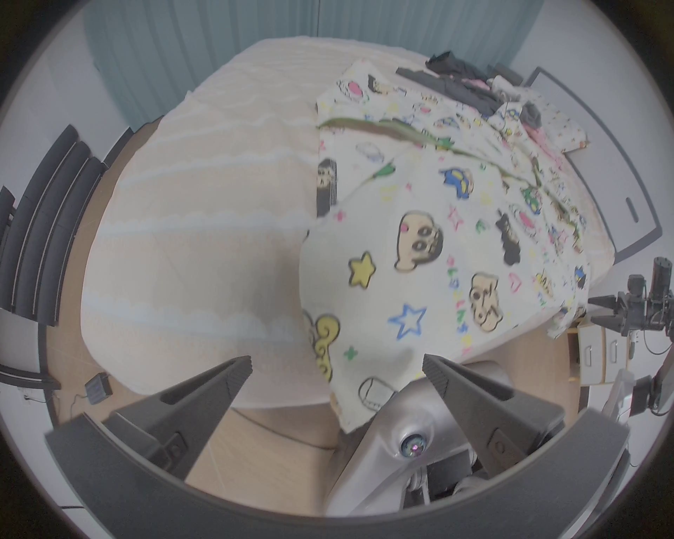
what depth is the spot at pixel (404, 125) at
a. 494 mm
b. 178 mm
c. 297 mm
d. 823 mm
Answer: b. 178 mm
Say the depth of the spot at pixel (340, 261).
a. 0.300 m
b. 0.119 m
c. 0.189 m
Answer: b. 0.119 m
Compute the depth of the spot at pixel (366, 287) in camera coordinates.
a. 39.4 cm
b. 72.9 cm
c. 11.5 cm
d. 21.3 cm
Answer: c. 11.5 cm
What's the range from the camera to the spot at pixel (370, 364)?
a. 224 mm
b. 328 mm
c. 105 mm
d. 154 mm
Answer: c. 105 mm
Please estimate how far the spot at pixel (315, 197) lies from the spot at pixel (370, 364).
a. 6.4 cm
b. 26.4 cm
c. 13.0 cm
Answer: c. 13.0 cm
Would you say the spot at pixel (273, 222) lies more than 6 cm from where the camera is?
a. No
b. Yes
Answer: b. Yes
